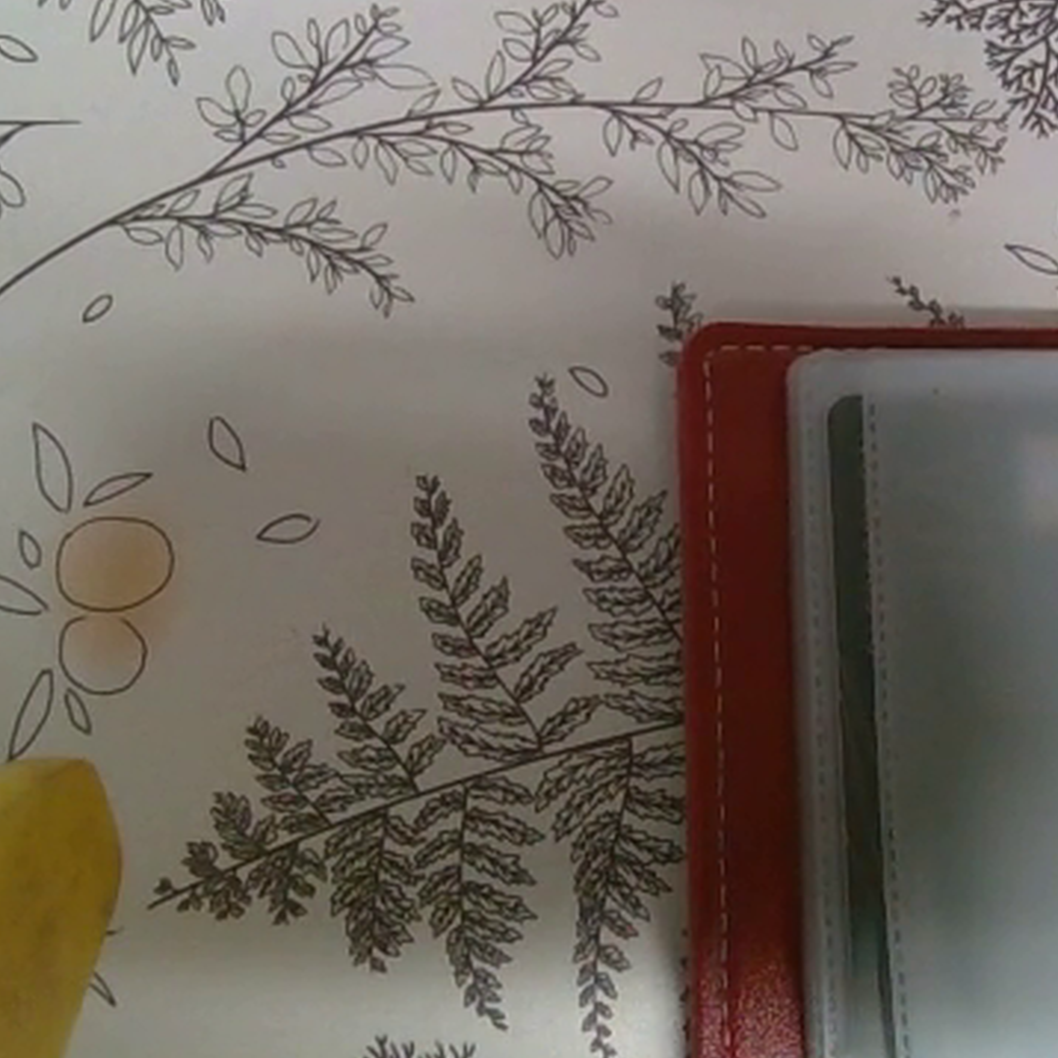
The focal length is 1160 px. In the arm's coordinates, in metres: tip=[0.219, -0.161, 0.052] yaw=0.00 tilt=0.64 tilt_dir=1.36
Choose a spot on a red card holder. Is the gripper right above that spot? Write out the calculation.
Red card holder: pixel (731, 388)
Spot straight below the gripper: (627, 739)
Gap right in the picture ≈ 0.011 m
Gap up in the picture ≈ 0.040 m
Picture right, in the arm's axes = (cos(yaw), sin(yaw)) = (cos(0.00), sin(0.00)) = (1.000, 0.000)
Picture up, in the arm's axes = (-sin(yaw), cos(yaw)) = (0.000, 1.000)
Move = gap right × picture right + gap up × picture up = 0.011 × (1.000, 0.000) + 0.040 × (0.000, 1.000) = (0.011, 0.040) m
Target = tip + move = (0.219, -0.161) + (0.011, 0.040) = (0.230, -0.121) m
Length of the move = √(0.011² + 0.040²) = 0.041 m
Lined up (within 0.02 m)? 0.041 ≥ 0.02, so no
